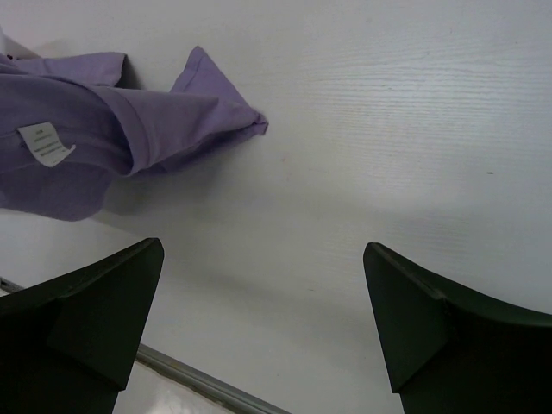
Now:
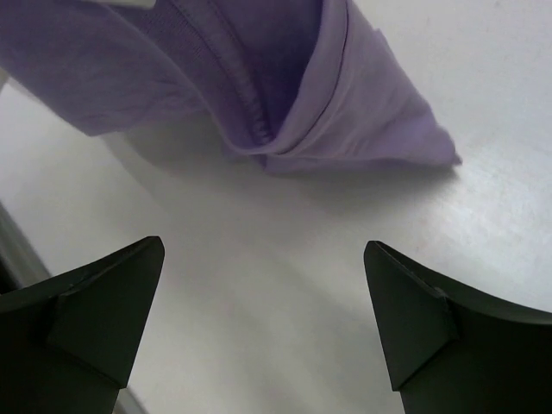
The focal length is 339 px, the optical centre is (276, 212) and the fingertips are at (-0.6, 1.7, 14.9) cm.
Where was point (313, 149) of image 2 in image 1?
[162, 154]
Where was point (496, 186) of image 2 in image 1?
[301, 116]
